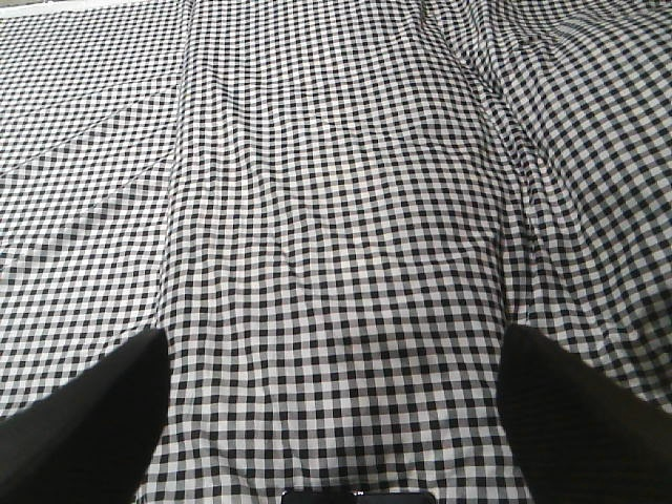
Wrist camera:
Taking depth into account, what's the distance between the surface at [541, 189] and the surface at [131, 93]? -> Approximately 0.841 m.
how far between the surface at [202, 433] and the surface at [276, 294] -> Approximately 0.186 m.
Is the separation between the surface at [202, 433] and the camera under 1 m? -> Yes.
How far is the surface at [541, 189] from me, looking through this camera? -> Approximately 0.795 m.
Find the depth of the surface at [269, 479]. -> Approximately 0.575 m.
